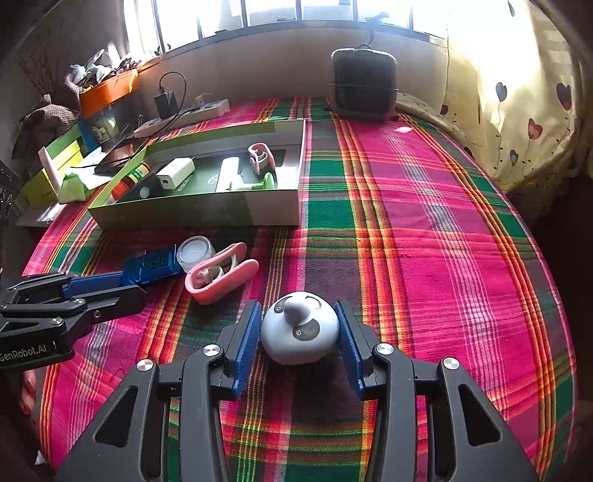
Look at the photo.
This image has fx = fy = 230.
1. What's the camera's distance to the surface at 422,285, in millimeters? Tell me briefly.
The surface at 422,285 appears at a camera distance of 134 millimeters.
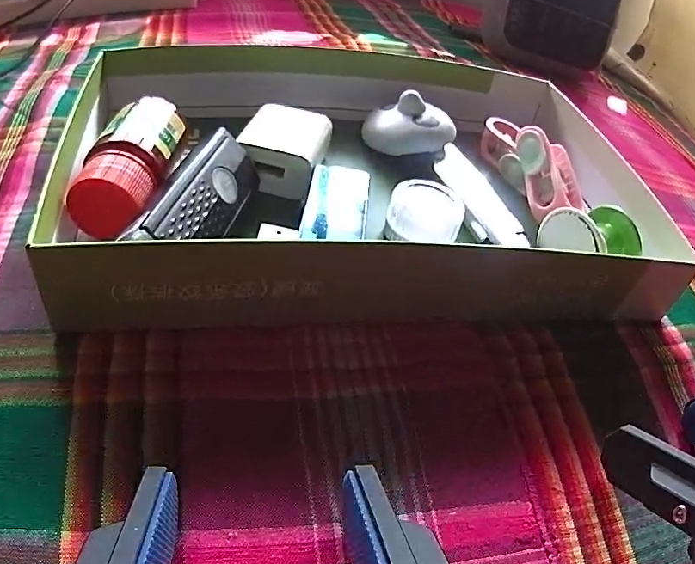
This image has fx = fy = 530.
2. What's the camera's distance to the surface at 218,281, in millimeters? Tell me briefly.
The surface at 218,281 appears at a camera distance of 139 millimeters.
